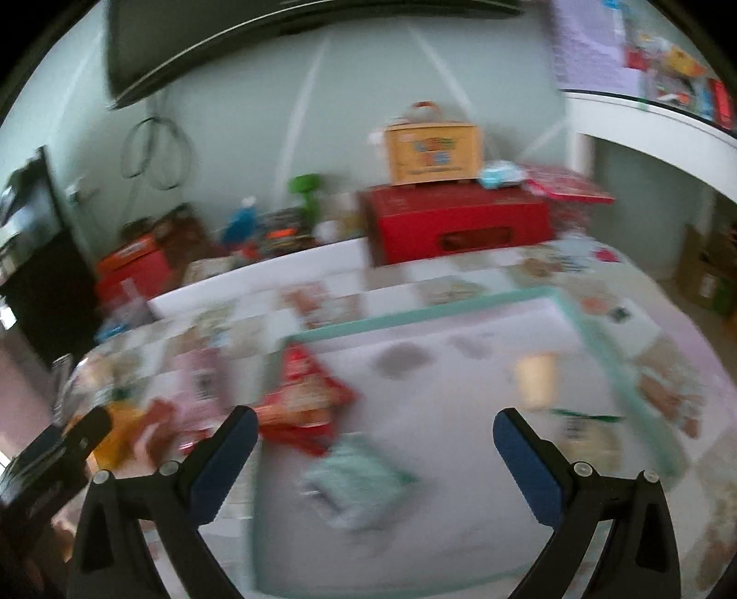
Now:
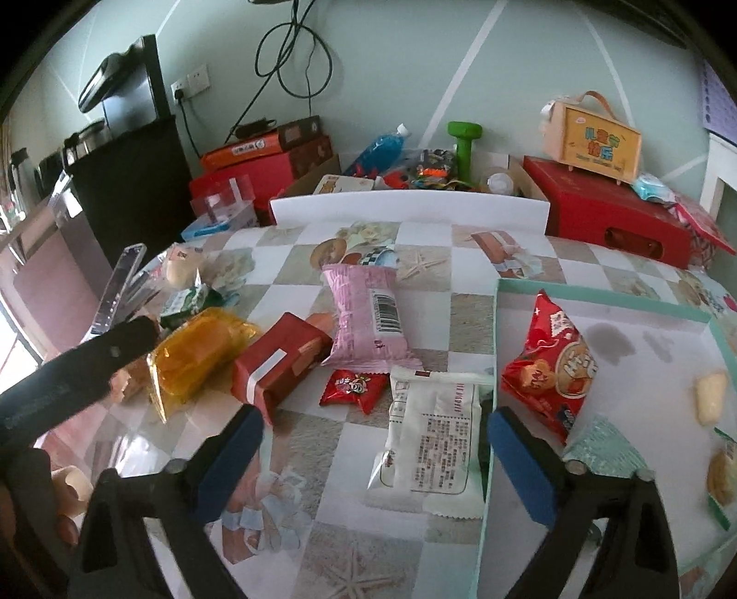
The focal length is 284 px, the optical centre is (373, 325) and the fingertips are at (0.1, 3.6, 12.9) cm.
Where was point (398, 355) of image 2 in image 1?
[213, 414]
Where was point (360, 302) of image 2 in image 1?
[189, 382]
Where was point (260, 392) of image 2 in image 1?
[143, 454]
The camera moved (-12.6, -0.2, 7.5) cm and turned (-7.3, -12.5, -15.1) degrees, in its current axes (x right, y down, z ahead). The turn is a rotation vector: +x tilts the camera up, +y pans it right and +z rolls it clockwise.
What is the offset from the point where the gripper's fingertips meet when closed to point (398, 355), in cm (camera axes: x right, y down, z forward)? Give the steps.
Same point in image 1: (213, 414)
Lens distortion: too large to triangulate
Depth ≈ 18.6 cm
Right of the camera = (x - centre x) · depth / focal length = (398 - 373) · 18.6 / 284 = 1.6 cm
Down from the camera = (y - centre y) · depth / focal length = (355 - 325) · 18.6 / 284 = 2.0 cm
From the fingertips = (right, down, depth) - fingertips = (1.6, 2.0, 18.6) - (0.1, 3.6, 12.9) = (1.5, -1.6, 5.7) cm
Between the fingers? no
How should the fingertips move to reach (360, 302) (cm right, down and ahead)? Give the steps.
Same point in image 1: (189, 382)
Lens distortion: too large to triangulate
Depth ≈ 19.8 cm
Right of the camera = (x - centre x) · depth / focal length = (360 - 373) · 19.8 / 284 = -0.9 cm
Down from the camera = (y - centre y) · depth / focal length = (302 - 325) · 19.8 / 284 = -1.6 cm
From the fingertips = (right, down, depth) - fingertips = (-0.9, -1.6, 19.8) - (0.1, 3.6, 12.9) = (-1.0, -5.2, 6.9) cm
Between the fingers? no
